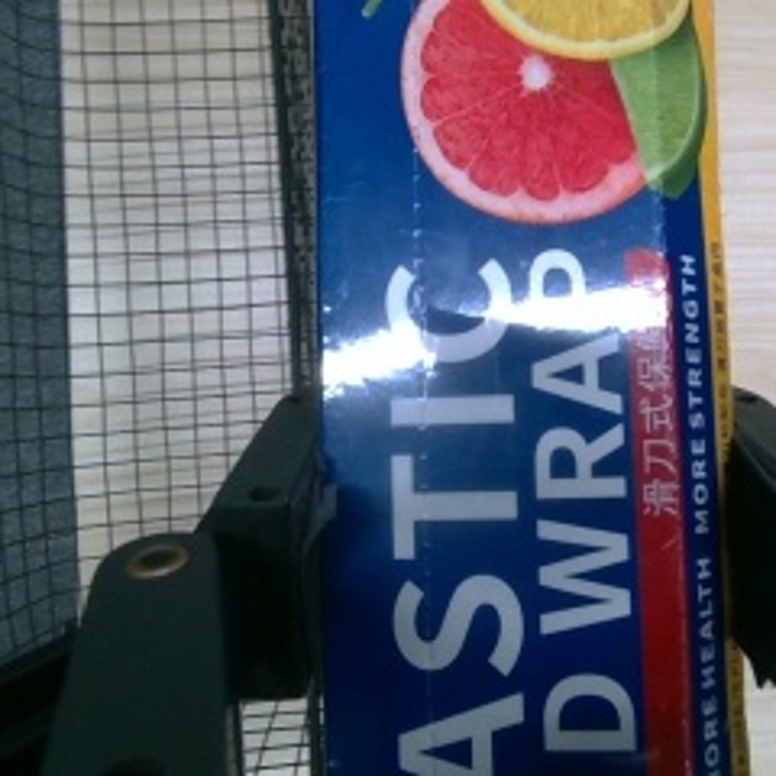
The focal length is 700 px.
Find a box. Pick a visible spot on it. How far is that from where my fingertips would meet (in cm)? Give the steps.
Where the fingertips would meet: pixel (509, 435), depth ≈ 11.4 cm
Box: pixel (528, 389), depth ≈ 8.1 cm
Ahead = object depth − fingertip depth = 8.1 − 11.4 = -3.3 cm
Right of the fingertips ≈ 0.0 cm
Down from the fingertips ≈ -0.7 cm
Straight-line distance = √(ahead² + right² + down²) = √((-3.3)² + 0.0² + (-0.7)²) = 3.4 cm
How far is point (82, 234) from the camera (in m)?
0.340
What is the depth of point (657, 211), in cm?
8.3
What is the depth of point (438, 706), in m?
0.078
